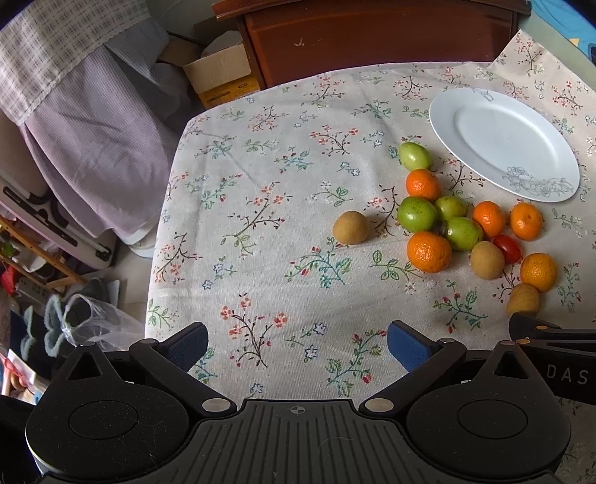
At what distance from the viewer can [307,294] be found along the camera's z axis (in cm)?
20.8

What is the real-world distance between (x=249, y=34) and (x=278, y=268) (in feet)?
1.089

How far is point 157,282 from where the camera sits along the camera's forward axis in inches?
9.38

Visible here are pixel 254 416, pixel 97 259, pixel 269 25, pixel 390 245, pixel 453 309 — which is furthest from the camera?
pixel 97 259

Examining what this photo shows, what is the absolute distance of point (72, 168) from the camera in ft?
1.288

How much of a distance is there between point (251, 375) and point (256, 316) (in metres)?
0.045

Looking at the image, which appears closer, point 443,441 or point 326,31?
point 443,441

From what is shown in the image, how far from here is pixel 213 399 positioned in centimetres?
6.3

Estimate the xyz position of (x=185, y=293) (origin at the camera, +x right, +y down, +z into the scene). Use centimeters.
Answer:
(-9.9, 3.2, 22.7)

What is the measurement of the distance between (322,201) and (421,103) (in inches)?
8.13

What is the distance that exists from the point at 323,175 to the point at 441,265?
0.476ft

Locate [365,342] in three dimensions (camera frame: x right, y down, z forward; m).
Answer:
(0.046, 0.059, 0.181)

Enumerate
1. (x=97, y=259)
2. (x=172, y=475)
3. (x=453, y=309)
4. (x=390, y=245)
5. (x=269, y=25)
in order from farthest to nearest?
(x=97, y=259) > (x=269, y=25) > (x=390, y=245) > (x=453, y=309) > (x=172, y=475)

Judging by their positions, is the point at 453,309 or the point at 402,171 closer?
the point at 453,309

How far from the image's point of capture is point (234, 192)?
277mm

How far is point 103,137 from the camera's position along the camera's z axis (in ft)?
1.291

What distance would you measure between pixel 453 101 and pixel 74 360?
0.413 meters

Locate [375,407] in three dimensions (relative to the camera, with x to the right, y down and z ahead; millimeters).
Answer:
(20, 38, 62)

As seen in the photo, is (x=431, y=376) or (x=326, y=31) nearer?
(x=431, y=376)

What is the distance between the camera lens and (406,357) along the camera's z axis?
0.387 ft

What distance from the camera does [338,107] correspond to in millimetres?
314

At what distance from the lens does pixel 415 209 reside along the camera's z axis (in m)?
0.196

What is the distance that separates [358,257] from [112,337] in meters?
0.487
